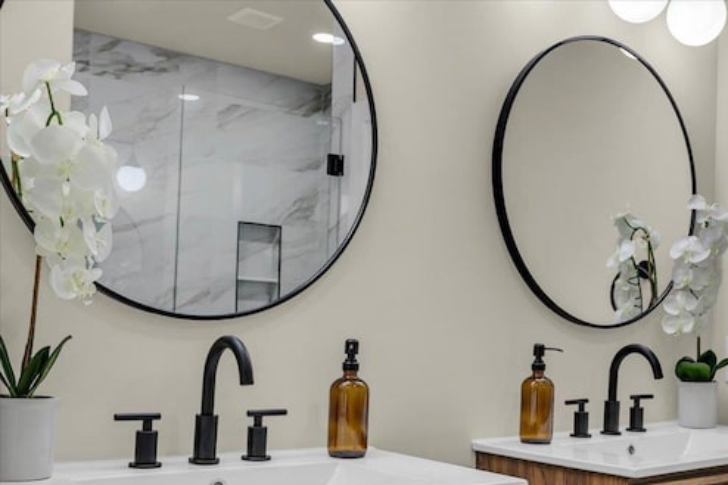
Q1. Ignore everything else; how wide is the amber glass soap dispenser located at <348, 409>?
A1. 0.07m

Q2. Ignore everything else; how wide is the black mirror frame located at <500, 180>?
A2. 0.59m

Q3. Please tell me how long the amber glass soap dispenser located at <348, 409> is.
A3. 0.22m

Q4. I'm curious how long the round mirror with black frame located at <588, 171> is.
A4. 0.65m

